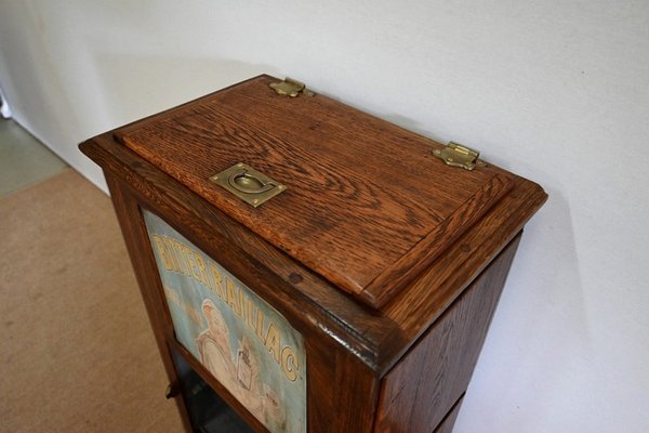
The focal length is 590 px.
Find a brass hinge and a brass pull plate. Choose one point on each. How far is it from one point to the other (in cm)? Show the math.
Brass hinge: pixel (459, 156), depth: about 59.4 cm
Brass pull plate: pixel (248, 184), depth: about 54.5 cm
Gap across the image: about 20.7 cm
Depth gap = 59.4 - 54.5 = 4.9 cm
Straight-line distance = sqrt(gap across the image^2 + depth gap^2) = sqrt(20.7^2 + 4.9^2) = 21.3 cm
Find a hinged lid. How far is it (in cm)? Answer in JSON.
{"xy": [327, 180], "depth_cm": 55.8}
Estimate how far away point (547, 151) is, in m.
0.58
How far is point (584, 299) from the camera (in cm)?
61.9
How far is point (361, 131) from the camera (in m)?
0.64
